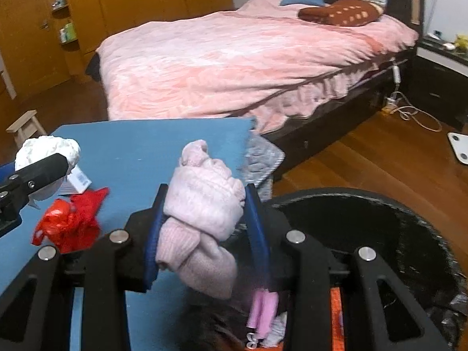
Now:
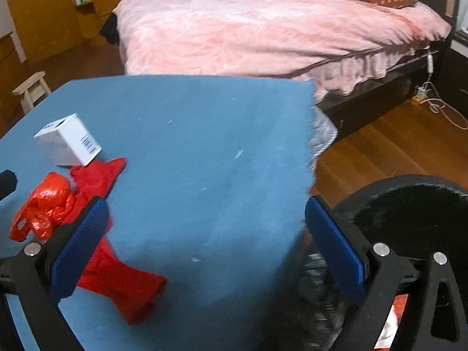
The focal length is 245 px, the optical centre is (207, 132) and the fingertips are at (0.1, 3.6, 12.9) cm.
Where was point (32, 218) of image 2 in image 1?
[47, 229]
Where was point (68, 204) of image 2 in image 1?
[70, 219]
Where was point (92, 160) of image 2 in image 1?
[85, 190]
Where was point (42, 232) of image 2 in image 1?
[55, 238]
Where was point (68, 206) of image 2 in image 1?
[70, 220]
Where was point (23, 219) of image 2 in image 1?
[40, 230]
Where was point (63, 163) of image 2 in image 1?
[64, 193]
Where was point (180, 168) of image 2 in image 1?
[145, 192]
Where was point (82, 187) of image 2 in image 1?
[79, 208]
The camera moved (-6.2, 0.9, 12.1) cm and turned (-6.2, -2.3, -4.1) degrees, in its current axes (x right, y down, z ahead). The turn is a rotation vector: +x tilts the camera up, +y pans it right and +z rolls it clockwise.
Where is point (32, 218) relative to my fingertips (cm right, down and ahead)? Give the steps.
In image 1: (47, 229)
Lens distortion: too large to triangulate
Depth ≈ 17.9 cm
Right of the camera ≈ -16.8 cm
Down from the camera ≈ 8.3 cm
Offset = (right, down, depth) − fingertips = (-16.8, 8.3, 17.9) − (0.1, 3.6, 12.9) = (-16.9, 4.7, 5.0) cm
Is that point where the fingertips would close? no
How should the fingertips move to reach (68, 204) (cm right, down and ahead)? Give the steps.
In image 1: (70, 219)
Lens distortion: too large to triangulate
Depth ≈ 21.6 cm
Right of the camera ≈ -14.5 cm
Down from the camera ≈ 7.6 cm
Offset = (right, down, depth) − fingertips = (-14.5, 7.6, 21.6) − (0.1, 3.6, 12.9) = (-14.6, 4.0, 8.7) cm
Is that point where the fingertips would close? no
